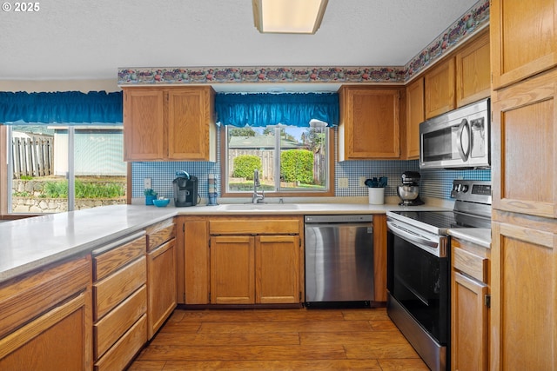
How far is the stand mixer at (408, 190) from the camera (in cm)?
301.6
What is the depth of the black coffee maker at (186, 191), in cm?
301.0
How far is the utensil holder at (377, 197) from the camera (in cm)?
320.9
